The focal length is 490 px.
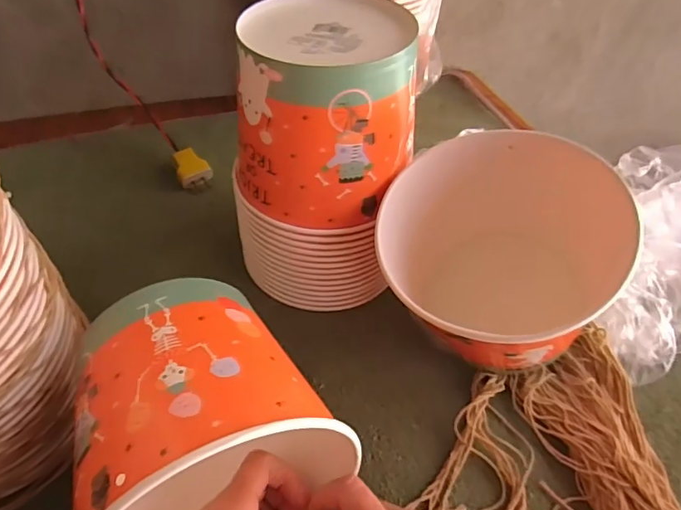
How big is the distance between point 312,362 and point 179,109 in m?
0.437

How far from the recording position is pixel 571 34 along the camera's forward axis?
2.793ft

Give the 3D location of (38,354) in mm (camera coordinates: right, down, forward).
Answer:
(-199, 66, 316)

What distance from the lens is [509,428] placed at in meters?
0.406

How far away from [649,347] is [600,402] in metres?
0.078

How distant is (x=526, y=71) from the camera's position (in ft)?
2.882

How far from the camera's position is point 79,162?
2.043 feet

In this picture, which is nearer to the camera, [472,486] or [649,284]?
[472,486]

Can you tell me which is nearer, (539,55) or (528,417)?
(528,417)

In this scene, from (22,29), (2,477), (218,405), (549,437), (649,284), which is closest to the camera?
(218,405)

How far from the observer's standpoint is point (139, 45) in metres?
0.664

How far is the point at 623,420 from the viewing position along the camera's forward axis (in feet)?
1.311

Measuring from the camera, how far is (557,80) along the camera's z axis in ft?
2.983

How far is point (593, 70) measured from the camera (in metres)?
0.917

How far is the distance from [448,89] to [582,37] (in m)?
0.306

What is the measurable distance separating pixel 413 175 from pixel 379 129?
50 mm

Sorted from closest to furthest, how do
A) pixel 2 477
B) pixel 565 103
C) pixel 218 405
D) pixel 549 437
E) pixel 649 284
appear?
pixel 218 405, pixel 2 477, pixel 549 437, pixel 649 284, pixel 565 103

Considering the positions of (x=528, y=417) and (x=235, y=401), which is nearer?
(x=235, y=401)

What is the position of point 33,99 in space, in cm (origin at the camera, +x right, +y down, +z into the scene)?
(-43.2, -22.0, 65.5)

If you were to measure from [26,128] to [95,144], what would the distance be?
0.127 meters

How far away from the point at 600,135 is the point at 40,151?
101.4cm

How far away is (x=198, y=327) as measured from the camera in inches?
11.47

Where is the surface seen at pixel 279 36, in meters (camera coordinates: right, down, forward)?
(-0.045, -0.162, 0.353)
